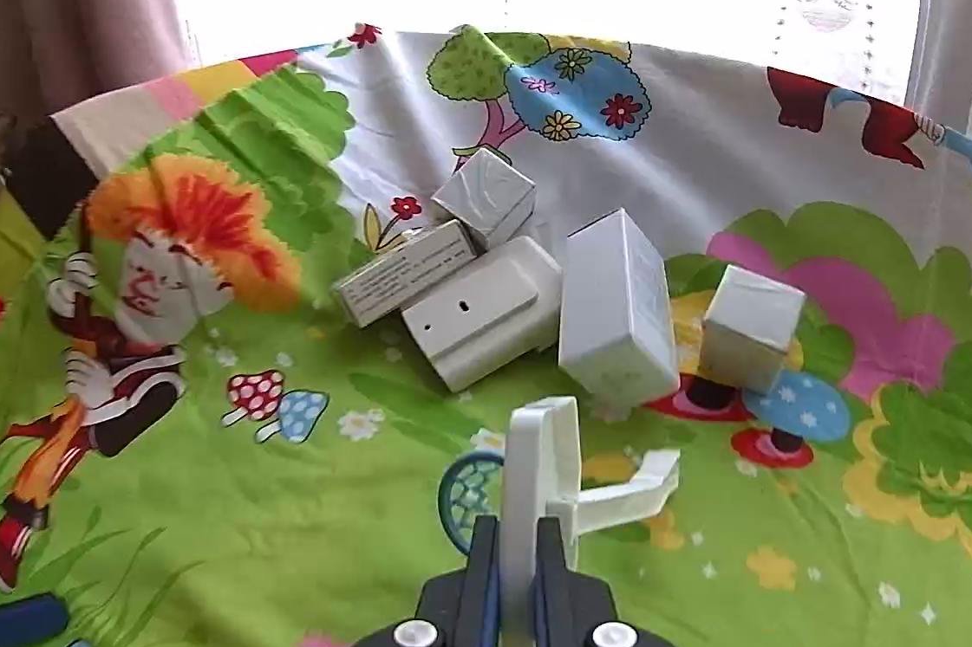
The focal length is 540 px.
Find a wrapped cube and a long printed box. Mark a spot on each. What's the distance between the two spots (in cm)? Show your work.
Wrapped cube: at (486, 196), depth ≈ 27.1 cm
Long printed box: at (403, 275), depth ≈ 26.1 cm
Offset across the image ≈ 6.1 cm
Depth offset = 27.1 - 26.1 = 1.0 cm
Distance = sqrt(offset across the image^2 + depth offset^2) = sqrt(6.1^2 + 1.0^2) = 6.2 cm
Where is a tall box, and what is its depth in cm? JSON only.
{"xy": [616, 308], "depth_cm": 22.3}
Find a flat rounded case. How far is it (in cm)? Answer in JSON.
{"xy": [480, 311], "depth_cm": 25.6}
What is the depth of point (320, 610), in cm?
17.0
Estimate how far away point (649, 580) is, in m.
0.179
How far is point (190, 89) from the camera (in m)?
0.241
